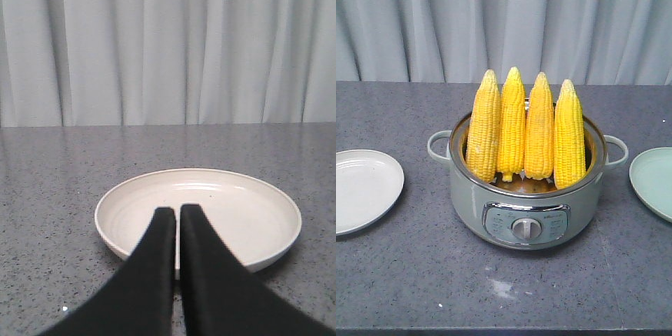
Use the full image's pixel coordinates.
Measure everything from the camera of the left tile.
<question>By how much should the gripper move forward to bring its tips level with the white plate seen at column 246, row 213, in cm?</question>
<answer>24.0 centimeters.</answer>
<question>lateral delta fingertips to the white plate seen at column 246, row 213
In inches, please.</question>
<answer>Right by 3.1 inches.</answer>
